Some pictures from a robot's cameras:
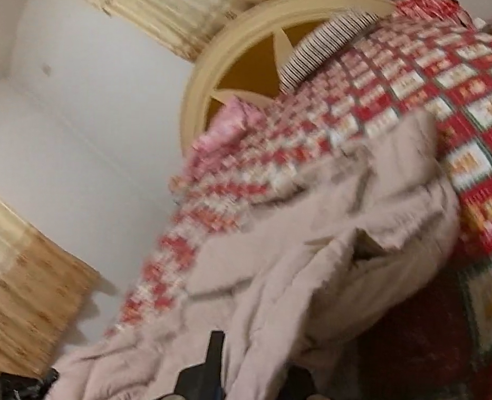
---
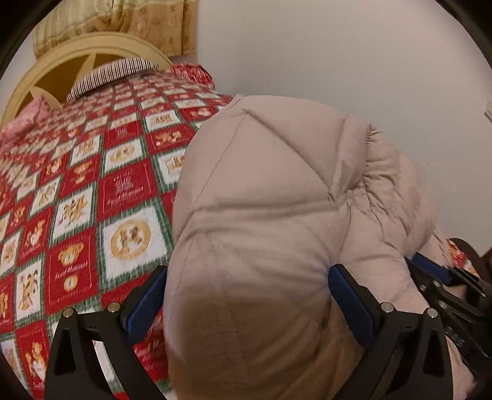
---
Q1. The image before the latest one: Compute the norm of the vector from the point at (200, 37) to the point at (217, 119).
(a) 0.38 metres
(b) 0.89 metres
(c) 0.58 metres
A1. (c)

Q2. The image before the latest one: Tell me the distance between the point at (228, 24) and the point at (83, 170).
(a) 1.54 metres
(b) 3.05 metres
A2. (a)

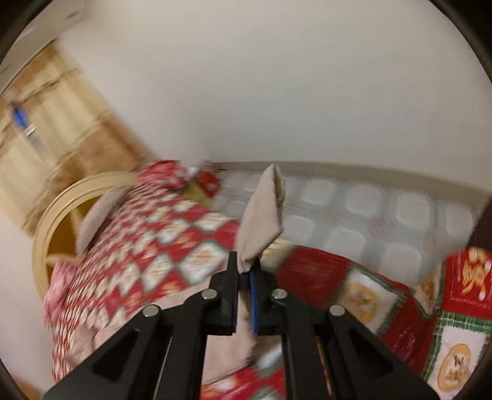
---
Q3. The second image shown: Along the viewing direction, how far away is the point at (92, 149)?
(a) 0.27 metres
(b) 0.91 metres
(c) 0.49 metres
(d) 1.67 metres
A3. (a)

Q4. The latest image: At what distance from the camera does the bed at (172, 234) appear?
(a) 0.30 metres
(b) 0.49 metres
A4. (b)

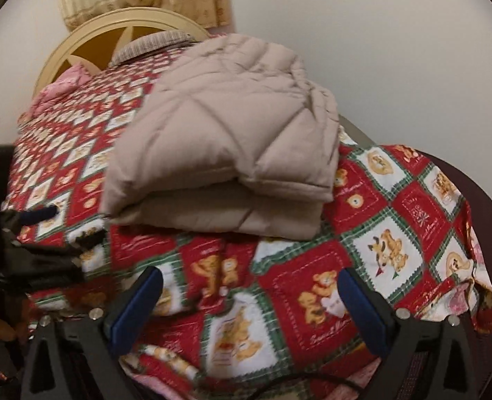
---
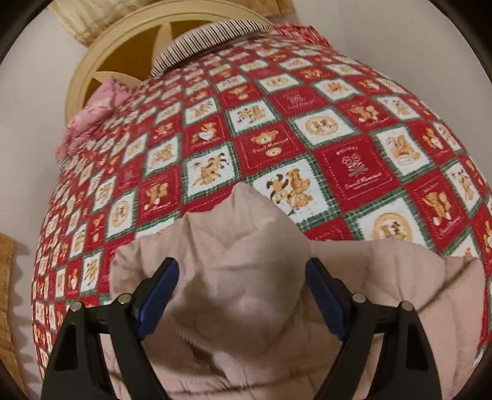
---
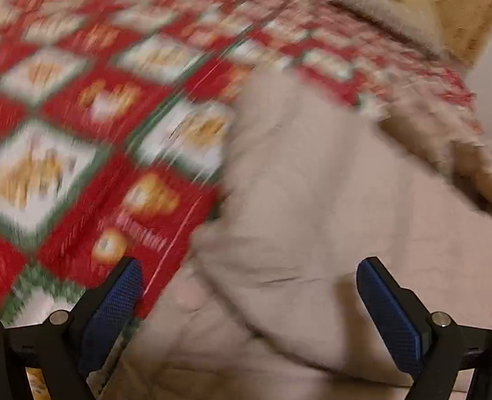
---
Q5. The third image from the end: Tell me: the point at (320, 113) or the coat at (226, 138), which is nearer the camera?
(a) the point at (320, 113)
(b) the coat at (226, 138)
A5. (b)

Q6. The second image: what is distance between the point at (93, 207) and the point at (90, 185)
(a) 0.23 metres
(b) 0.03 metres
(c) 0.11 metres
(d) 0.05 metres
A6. (d)

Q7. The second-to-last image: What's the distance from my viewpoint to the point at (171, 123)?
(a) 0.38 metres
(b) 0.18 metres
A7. (a)

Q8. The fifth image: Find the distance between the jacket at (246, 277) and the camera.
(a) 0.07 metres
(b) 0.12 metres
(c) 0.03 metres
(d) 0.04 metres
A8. (b)

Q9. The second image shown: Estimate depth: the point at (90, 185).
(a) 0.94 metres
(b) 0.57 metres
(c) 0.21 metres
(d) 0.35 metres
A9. (c)

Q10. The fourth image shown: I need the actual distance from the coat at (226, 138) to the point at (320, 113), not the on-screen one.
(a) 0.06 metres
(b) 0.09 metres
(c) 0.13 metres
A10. (c)

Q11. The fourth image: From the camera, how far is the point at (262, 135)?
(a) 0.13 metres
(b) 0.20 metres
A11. (a)

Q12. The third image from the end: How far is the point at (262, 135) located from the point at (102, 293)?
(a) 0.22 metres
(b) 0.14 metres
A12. (a)

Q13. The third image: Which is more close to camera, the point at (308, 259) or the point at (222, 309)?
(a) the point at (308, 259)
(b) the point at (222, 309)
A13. (b)

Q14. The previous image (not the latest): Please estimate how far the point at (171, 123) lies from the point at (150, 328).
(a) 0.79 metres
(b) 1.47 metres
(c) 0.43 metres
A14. (c)

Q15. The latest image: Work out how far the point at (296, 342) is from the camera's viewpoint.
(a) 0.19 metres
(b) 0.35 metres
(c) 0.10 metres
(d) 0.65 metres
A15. (c)

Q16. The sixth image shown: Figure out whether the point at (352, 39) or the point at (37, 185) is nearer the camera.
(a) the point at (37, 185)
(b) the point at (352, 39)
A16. (a)

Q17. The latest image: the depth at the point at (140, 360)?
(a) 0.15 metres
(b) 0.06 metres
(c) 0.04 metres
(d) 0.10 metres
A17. (d)

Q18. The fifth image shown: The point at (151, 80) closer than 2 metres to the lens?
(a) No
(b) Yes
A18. (b)

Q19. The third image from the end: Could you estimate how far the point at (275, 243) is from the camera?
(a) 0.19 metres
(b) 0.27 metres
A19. (a)

